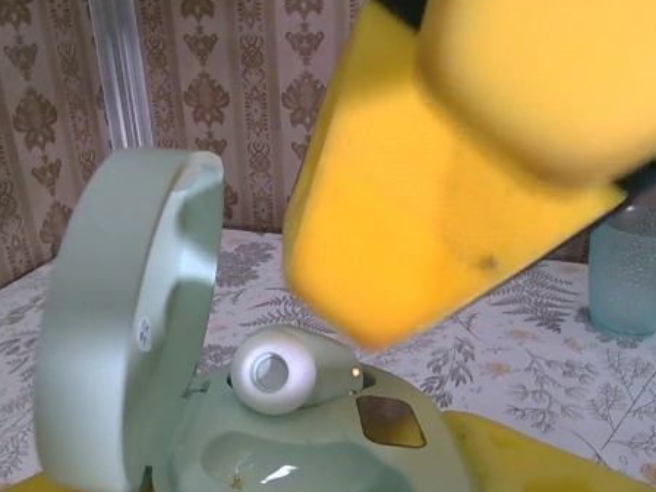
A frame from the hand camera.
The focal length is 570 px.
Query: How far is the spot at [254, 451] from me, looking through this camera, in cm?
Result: Close to 8.0 cm.
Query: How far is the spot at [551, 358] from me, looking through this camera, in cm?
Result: Close to 46.6 cm.
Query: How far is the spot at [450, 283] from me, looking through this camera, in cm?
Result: Close to 7.4 cm.
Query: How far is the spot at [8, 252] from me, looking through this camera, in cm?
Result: Close to 62.6 cm.
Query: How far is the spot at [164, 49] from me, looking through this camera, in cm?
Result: Close to 74.0 cm.
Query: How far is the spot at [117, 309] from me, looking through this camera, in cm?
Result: Close to 6.3 cm.
